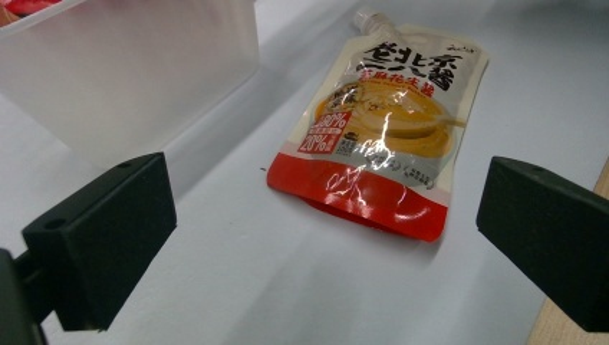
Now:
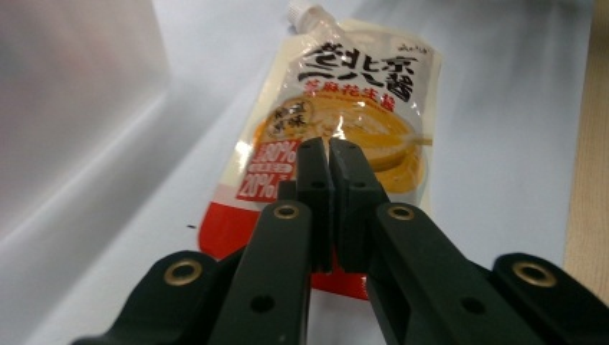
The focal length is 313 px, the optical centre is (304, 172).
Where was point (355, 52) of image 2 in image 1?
[407, 50]
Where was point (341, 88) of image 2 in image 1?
[389, 76]
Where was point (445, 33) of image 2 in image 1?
[499, 37]
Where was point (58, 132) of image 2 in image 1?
[184, 94]
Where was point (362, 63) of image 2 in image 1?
[412, 60]
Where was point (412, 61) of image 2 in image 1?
[457, 58]
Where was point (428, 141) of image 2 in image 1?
[460, 123]
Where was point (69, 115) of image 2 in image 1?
[193, 83]
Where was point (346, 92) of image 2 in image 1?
[393, 80]
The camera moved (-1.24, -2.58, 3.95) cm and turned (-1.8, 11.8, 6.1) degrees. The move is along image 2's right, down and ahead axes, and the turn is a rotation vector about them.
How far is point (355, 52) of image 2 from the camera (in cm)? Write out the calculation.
Match in image 1: (407, 50)
Lens distortion: small
Without the rotation = (407, 50) rotated by (1.8, -11.8, -6.1) degrees = (327, 37)
Disparity in x = 327 − 355 = -28 px
Pixels from centre = 327 − 304 = 23 px
Depth = (focal length × move right − pixels from centre × move ahead) / disparity = (313 × (-1.24) − 23 × 3.95) / (-28) = (-388.12 − 90.85) / (-28) = -478.97 / (-28) = 17.1 cm
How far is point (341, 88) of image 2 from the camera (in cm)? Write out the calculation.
Match in image 1: (389, 76)
Lens distortion: small
Without the rotation = (389, 76) rotated by (1.8, -11.8, -6.1) degrees = (312, 63)
Disparity in x = 312 − 341 = -29 px
Pixels from centre = 312 − 304 = 8 px
Depth = (focal length × move right − pixels from centre × move ahead) / disparity = (313 × (-1.24) − 8 × 3.95) / (-29) = (-388.12 − 31.6) / (-29) = -419.72 / (-29) = 14.5 cm
